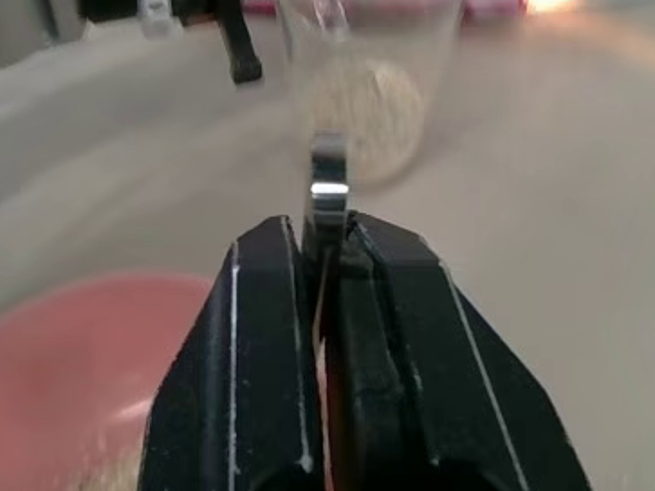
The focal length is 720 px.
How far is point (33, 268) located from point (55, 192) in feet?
0.172

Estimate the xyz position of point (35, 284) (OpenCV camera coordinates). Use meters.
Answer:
(-0.131, 0.018, 0.309)

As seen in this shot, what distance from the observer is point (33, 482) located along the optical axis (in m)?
0.238

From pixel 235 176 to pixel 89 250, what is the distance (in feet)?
0.281

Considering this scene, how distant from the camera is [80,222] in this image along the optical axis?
1.111 feet

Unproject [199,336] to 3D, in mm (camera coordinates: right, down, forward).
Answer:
(-13, 9, 70)

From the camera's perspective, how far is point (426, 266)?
80mm

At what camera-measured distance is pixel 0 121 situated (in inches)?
15.40

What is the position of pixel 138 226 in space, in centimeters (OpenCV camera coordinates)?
(-9.2, -0.9, 33.9)

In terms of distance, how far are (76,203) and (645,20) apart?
1.308ft

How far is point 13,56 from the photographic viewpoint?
273 millimetres

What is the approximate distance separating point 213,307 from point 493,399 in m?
0.028

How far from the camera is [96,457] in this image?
24.9 cm

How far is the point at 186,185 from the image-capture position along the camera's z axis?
362 millimetres

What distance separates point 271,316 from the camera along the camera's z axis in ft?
0.229

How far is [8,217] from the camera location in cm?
33.7
